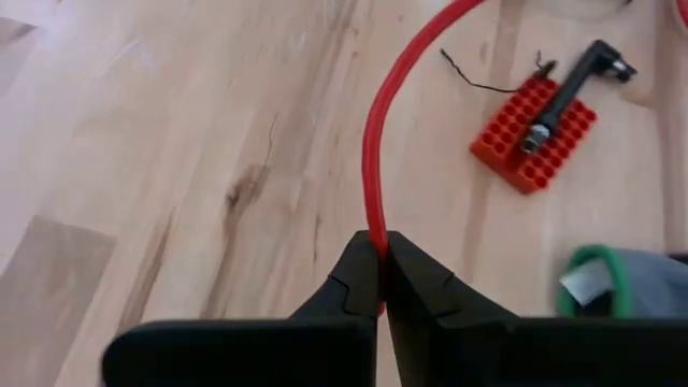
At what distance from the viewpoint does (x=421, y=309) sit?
0.214 feet

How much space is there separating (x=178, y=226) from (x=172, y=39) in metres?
0.11

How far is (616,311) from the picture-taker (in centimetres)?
16.0

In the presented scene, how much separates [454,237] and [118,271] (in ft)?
0.57

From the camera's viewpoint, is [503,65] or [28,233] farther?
[503,65]

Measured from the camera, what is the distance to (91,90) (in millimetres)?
196

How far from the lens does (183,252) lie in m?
0.18

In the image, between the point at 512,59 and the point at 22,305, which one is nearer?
the point at 22,305

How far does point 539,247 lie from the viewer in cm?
19.5

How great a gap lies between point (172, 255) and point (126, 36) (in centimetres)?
13.5

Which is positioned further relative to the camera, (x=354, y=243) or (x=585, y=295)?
(x=585, y=295)

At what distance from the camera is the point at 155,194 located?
184mm

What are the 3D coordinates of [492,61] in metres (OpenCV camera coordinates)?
(0.097, -0.083, 0.224)

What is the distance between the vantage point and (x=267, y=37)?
214 mm

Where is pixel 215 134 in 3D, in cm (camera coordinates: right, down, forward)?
(-7.1, -3.1, 19.5)

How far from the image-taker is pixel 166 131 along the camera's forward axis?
0.19 m

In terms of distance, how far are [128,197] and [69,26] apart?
0.11m
